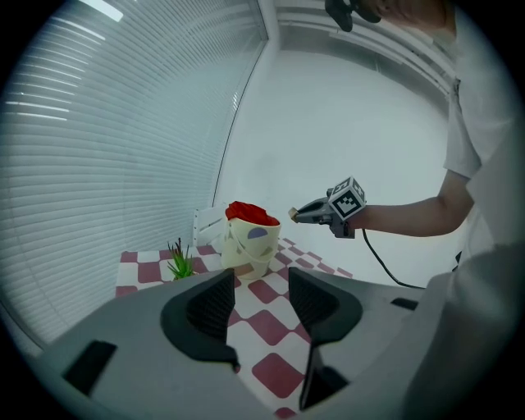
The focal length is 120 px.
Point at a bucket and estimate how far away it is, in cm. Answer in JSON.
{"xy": [250, 244], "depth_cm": 32.9}
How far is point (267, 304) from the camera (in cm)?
27.6
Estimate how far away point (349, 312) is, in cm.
3.5
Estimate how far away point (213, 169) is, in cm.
71.3
